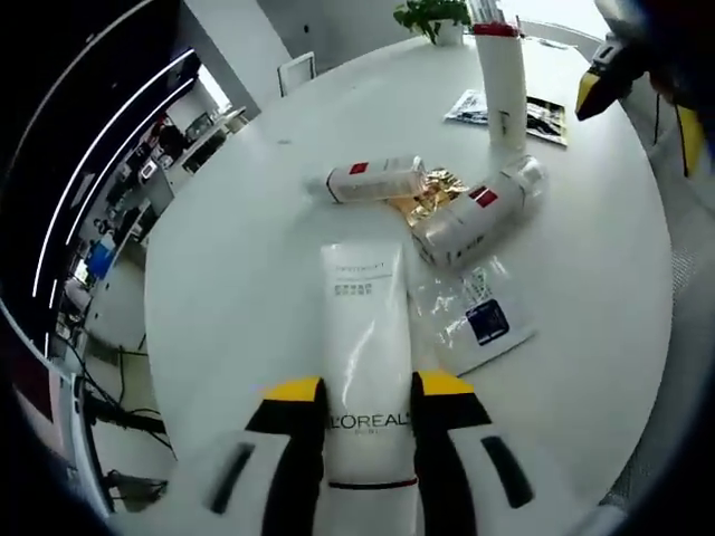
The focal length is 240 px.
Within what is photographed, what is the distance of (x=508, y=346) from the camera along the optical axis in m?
0.108

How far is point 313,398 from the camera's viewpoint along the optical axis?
3.16 inches

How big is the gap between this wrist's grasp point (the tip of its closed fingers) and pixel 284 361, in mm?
66

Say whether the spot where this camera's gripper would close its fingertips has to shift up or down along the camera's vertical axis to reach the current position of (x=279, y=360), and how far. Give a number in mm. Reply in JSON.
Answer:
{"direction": "down", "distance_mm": 19}

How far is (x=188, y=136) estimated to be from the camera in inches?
96.06

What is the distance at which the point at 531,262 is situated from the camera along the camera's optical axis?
12.6cm

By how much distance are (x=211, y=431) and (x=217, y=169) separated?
0.641 m

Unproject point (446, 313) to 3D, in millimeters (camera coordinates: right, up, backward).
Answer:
(51, -28, -133)

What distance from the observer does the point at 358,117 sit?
0.329 metres

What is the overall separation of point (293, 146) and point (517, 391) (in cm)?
43.5

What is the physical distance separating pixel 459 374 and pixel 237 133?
3.334ft

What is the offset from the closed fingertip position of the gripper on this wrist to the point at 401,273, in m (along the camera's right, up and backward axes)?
(0.026, 0.047, -0.017)

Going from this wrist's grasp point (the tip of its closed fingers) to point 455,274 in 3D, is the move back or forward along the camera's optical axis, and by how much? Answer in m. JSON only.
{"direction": "forward", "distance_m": 0.019}

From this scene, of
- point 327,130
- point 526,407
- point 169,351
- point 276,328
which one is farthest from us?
point 327,130

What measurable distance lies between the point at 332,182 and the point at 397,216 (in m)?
0.066

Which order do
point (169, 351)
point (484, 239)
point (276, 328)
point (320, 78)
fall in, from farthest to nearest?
point (320, 78) > point (169, 351) > point (276, 328) > point (484, 239)

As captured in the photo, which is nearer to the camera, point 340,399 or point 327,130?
point 340,399

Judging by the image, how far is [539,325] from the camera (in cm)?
10.6

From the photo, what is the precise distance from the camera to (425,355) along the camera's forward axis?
0.413 ft

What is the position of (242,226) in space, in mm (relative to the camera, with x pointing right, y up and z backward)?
(-158, 54, -281)

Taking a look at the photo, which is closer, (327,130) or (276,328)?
(276,328)

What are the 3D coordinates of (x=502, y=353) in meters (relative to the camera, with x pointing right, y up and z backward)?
(0.078, -0.048, -0.108)

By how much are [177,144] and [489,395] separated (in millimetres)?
4358

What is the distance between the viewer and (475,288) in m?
0.133

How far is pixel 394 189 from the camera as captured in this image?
0.590ft

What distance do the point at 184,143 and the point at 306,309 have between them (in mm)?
4125

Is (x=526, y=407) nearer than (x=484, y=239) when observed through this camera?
Yes
